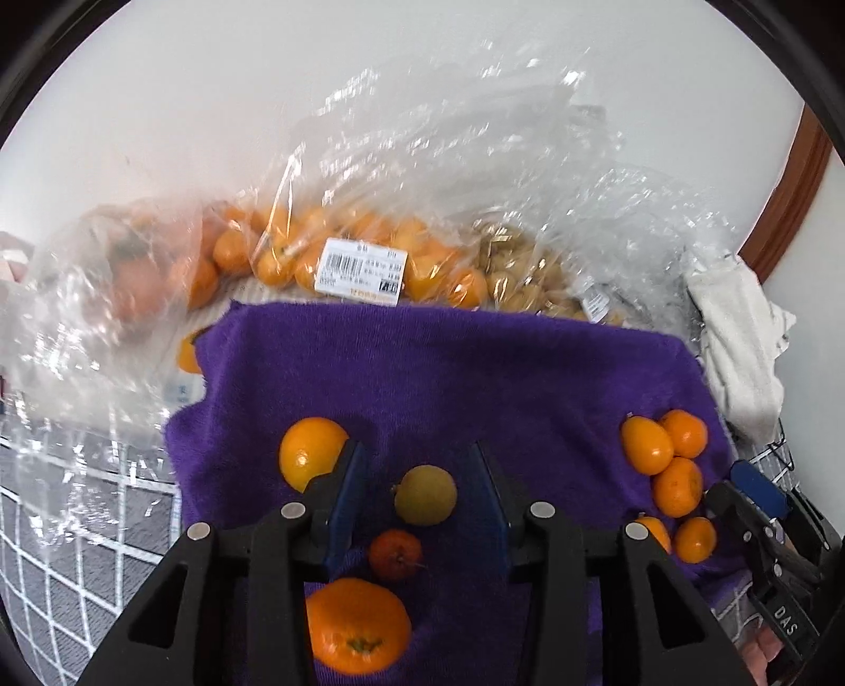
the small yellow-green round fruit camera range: 128 mm
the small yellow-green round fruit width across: 27 mm
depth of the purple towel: 182 mm
